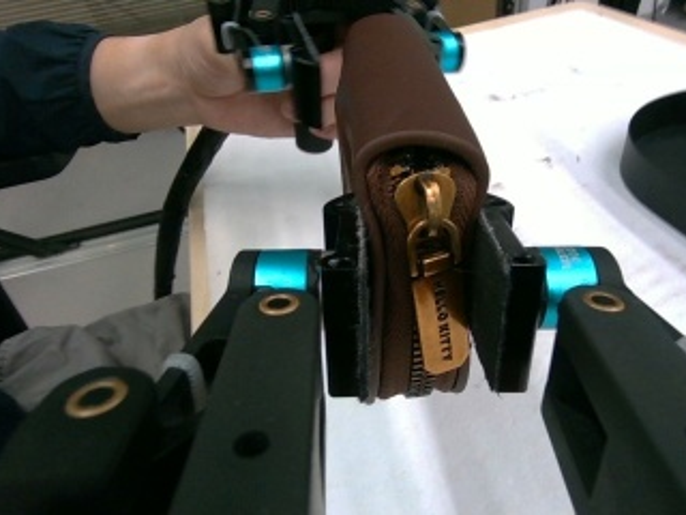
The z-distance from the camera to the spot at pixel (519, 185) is 32 centimeters.
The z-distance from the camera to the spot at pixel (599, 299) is 7 centimeters.
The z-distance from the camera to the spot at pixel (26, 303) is 136 centimeters.
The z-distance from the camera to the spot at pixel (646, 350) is 6 centimeters.
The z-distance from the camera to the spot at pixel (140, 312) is 44 centimeters.
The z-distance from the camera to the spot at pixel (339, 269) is 8 centimeters.
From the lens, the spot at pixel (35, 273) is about 145 centimeters away.
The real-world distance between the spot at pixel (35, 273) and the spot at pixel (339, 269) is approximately 164 centimeters.
